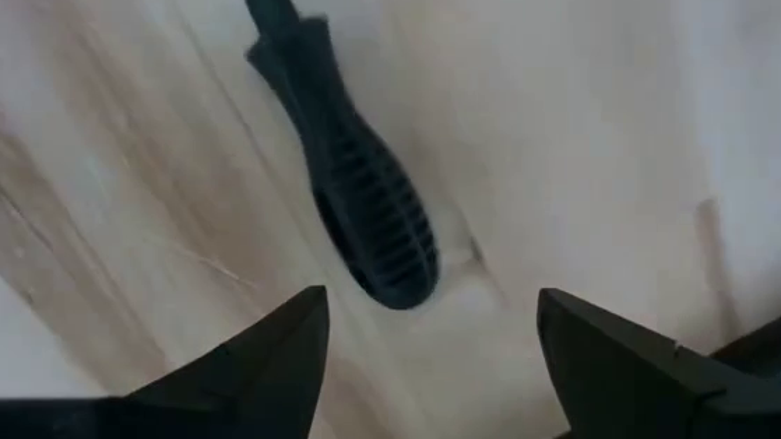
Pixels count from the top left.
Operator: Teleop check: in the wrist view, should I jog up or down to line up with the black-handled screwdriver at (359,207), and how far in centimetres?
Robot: up by 1.8
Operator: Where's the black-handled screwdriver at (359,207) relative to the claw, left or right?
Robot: left
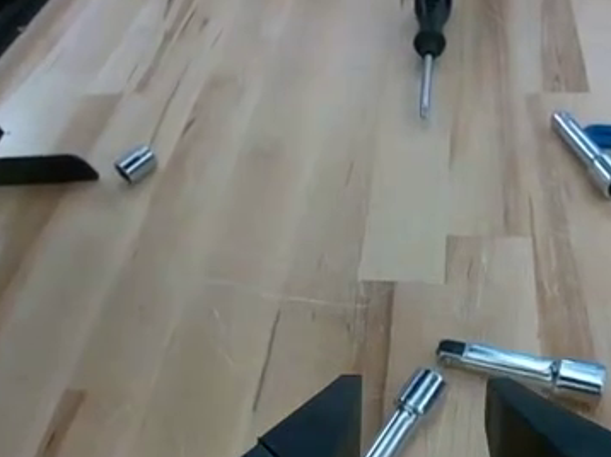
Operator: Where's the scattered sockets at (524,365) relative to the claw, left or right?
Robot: right
